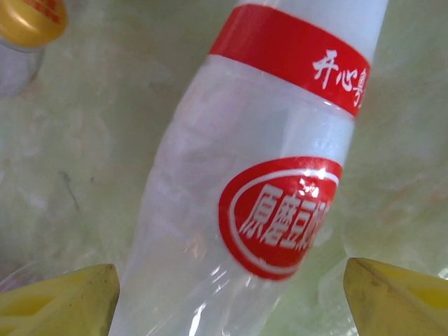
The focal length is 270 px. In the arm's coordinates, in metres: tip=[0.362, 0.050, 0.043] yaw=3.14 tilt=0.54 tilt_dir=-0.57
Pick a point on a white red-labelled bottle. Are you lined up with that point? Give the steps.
White red-labelled bottle: at (252, 175)
Where the gripper would land: (231, 275)
Error right in the picture ≈ 0.015 m
Error up in the picture ≈ 0.038 m
Picture right, in the arm's axes = (cos(yaw), sin(yaw)) = (cos(3.14), sin(3.14)) = (-1.000, 0.002)
Picture up, in the arm's axes = (-sin(yaw), cos(yaw)) = (-0.002, -1.000)
Move = error right × picture right + error up × picture up = 0.015 × (-1.000, 0.002) + 0.038 × (-0.002, -1.000) = (-0.015, -0.038) m
Target = tip + move = (0.362, 0.050) + (-0.015, -0.038) = (0.347, 0.012) m
Length of the move = √((-0.015)² + (-0.038)²) = 0.041 m
Lined up (within 0.02 m)? 0.041 ≥ 0.02, so no
